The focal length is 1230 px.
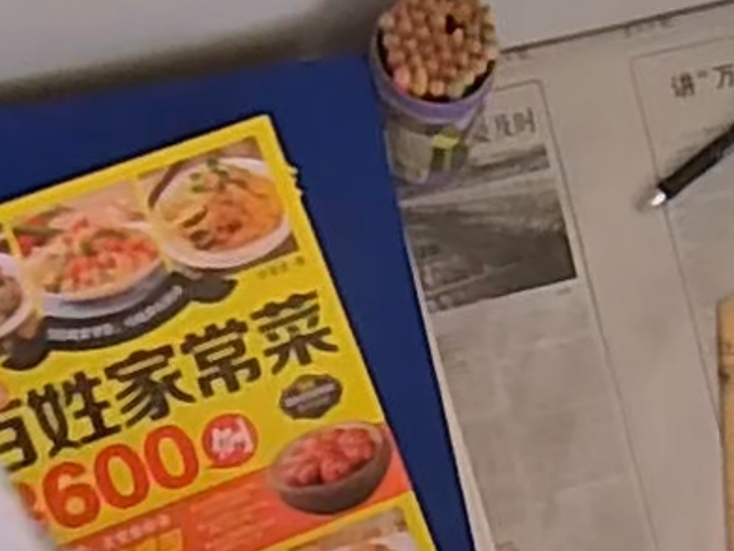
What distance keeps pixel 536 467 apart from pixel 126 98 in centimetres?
28.7

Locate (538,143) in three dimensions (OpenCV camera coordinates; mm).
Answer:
(96, -74, 688)

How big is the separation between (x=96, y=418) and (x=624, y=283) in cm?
30.4

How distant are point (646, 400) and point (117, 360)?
0.986ft

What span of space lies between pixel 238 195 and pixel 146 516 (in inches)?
5.32

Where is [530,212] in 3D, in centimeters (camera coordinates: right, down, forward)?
(9.2, -3.5, 68.6)

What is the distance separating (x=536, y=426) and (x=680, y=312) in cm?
10.4

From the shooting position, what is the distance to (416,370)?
54.3cm

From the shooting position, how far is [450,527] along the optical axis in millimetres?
531

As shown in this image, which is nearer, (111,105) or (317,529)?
(317,529)

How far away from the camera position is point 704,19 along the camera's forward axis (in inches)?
27.21

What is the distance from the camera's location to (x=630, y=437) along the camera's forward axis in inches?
26.57

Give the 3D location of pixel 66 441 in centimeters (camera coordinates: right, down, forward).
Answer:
(-11.8, 6.7, 51.6)

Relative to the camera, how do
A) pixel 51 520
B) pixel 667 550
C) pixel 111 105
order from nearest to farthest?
pixel 51 520 → pixel 111 105 → pixel 667 550

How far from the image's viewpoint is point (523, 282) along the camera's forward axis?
0.687 meters

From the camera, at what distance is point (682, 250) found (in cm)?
67.9

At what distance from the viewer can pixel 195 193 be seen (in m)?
0.523

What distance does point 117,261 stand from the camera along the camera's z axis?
1.713 ft

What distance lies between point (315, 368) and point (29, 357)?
112mm

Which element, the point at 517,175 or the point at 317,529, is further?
the point at 517,175

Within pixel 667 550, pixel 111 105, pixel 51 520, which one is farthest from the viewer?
pixel 667 550

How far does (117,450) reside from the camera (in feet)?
1.697

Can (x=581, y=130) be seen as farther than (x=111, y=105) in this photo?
Yes
